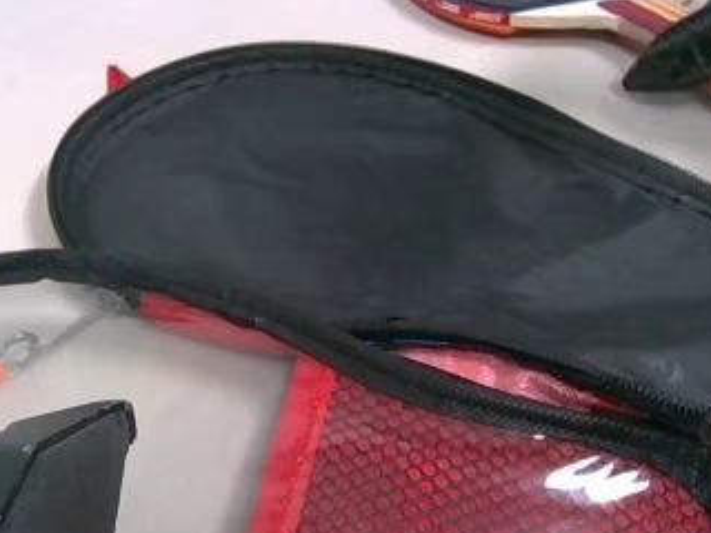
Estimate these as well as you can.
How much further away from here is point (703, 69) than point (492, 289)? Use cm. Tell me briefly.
9.7 cm.

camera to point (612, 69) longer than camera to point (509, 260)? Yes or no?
Yes

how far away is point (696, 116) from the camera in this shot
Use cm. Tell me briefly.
It's about 35.6 cm away.

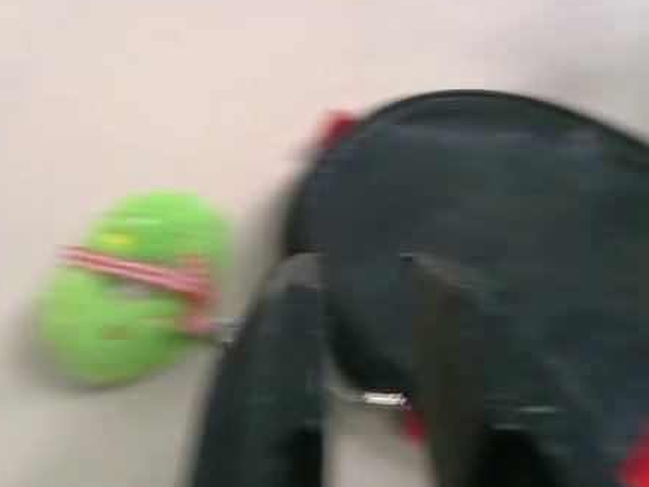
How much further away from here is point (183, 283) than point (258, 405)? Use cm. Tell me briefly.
12.4 cm.

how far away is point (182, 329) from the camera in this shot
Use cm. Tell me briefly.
It's about 19.3 cm away.

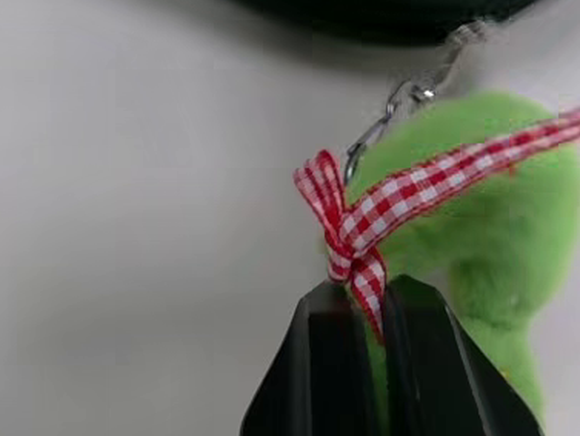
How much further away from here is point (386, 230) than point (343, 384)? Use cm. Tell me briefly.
2.2 cm.

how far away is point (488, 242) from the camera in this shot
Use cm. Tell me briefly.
It's about 10.3 cm away.

